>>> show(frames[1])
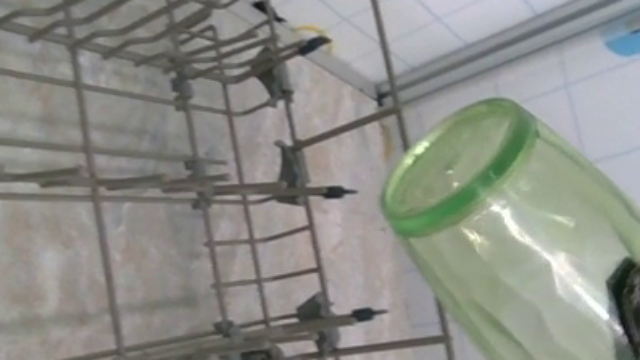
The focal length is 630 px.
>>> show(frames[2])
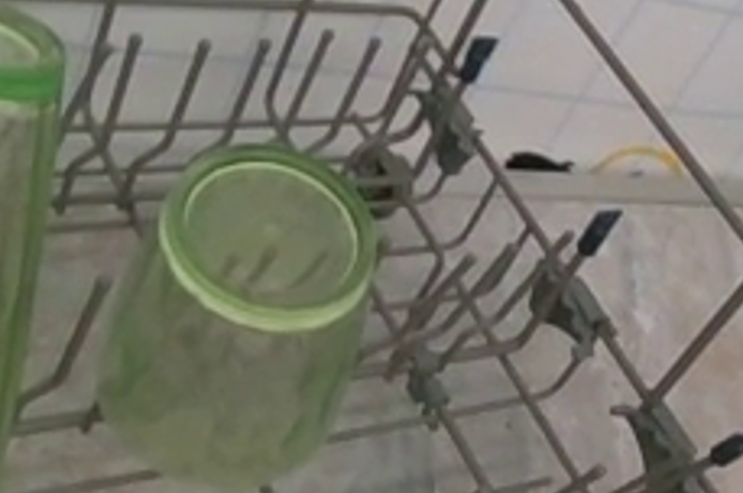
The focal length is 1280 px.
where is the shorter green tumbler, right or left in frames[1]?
right
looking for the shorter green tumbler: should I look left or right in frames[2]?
left
